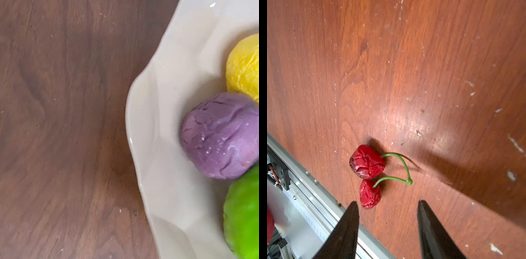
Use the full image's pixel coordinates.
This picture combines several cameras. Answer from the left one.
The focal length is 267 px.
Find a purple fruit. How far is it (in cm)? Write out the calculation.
Pixel: (224, 140)
Opposite edges: (202, 102), (251, 166)
Size in the image = √((251 - 202)² + (166 - 102)²) = 81 px
True size ≈ 5.3 cm
Depth = focal length · true size / size in the image = 267 · 5.3 / 81 = 17.5 cm
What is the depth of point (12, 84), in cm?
19.7
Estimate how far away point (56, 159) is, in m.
0.202
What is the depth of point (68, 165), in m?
0.203
